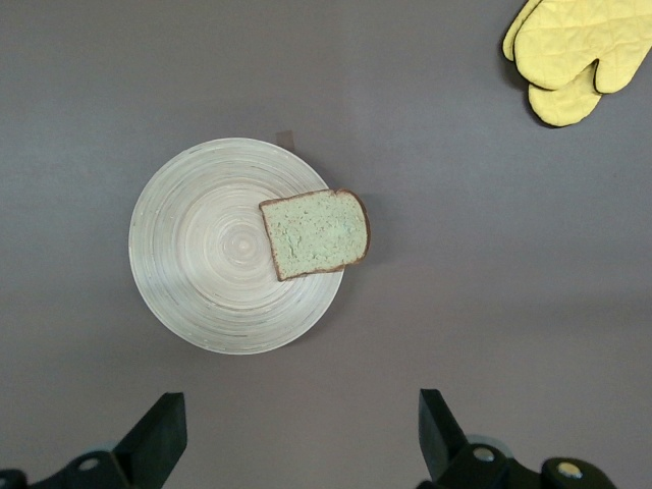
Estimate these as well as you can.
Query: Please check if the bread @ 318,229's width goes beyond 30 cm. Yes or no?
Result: No.
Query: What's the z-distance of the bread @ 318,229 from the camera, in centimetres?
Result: Around 53 cm.
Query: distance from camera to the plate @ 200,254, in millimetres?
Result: Approximately 572 mm.
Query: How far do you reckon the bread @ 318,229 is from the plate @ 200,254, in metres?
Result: About 0.18 m apart.
